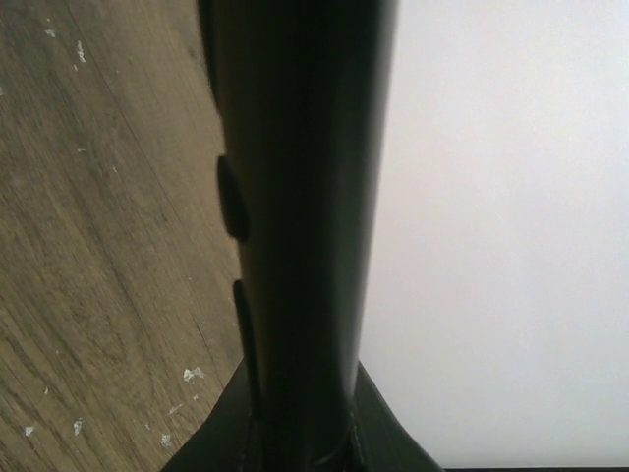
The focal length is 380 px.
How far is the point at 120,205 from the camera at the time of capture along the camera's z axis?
0.255 m

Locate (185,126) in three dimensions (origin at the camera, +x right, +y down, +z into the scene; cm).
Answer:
(-11.4, -9.8, 34.2)

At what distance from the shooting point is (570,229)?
0.479 meters

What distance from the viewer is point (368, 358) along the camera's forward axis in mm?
638

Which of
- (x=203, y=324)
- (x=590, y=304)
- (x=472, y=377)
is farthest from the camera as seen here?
(x=472, y=377)

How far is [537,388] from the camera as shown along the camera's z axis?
1.909 feet

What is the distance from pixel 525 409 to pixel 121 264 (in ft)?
2.087

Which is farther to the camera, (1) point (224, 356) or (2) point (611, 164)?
(2) point (611, 164)

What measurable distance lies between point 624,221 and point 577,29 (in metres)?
0.231

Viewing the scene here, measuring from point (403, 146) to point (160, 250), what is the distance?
0.336 m

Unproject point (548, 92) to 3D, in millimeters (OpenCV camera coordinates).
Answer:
(267, -161, 428)

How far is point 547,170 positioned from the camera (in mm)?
460

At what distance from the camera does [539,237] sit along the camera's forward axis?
19.43 inches

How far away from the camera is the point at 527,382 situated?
1.909 feet

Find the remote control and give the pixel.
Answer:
[304, 197]

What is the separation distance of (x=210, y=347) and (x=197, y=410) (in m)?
0.048

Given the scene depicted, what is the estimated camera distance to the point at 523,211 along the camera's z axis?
48.6 cm

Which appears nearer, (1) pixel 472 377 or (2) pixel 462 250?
(2) pixel 462 250
